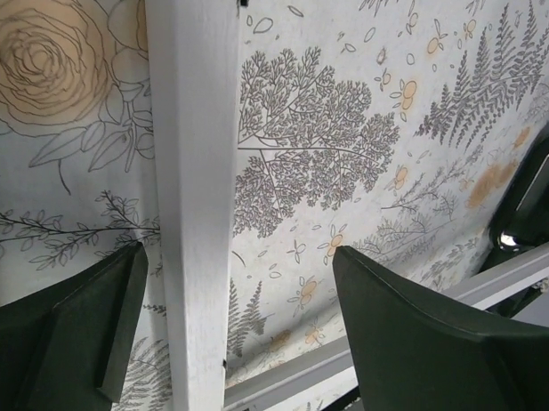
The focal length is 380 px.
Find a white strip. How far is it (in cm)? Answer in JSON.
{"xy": [191, 10], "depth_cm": 10.1}
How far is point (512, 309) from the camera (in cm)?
45.4
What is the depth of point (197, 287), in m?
0.15
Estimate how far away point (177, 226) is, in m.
0.14
